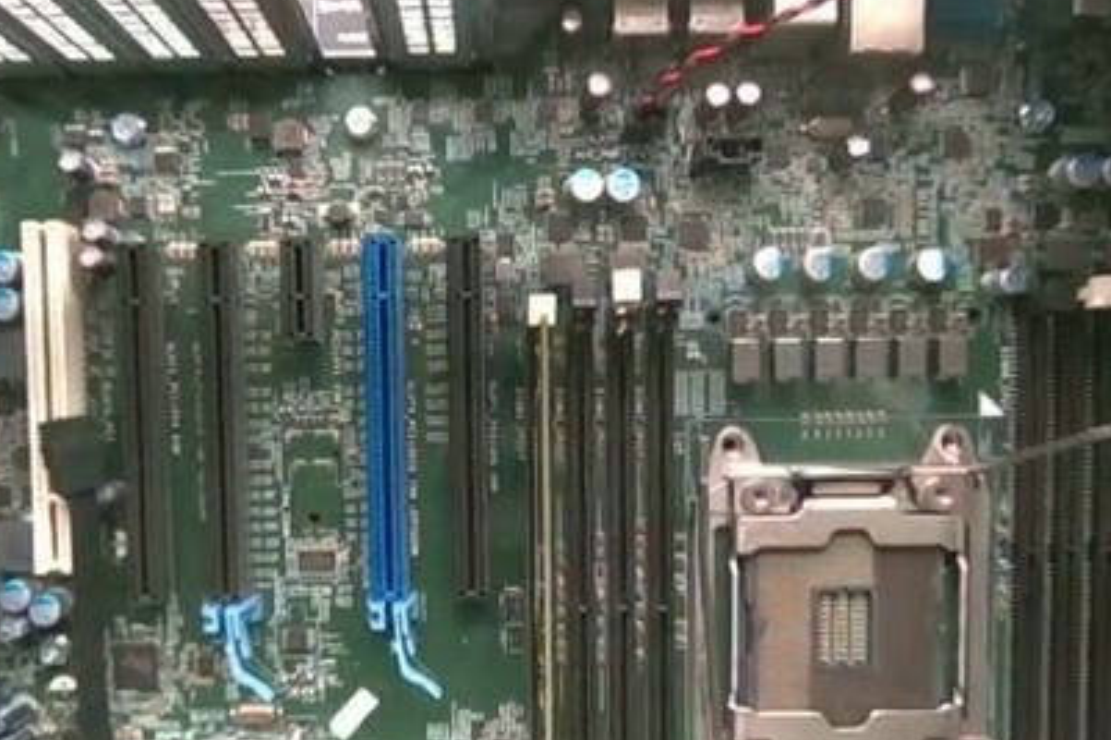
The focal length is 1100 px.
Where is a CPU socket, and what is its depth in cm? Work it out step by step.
Location: (840, 583)
Edges: (694, 622), (987, 622)
Size in the image = 987 - 694 = 293 px
Physical size: about 7.7 cm
Depth = focal length * physical size / size in the image = 1100 * 7.7 / 293 = 28.9 cm
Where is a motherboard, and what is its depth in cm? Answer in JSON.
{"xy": [558, 408], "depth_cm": 27.8}
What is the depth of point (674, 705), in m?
0.282
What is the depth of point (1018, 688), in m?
0.281
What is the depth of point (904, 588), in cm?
28.0
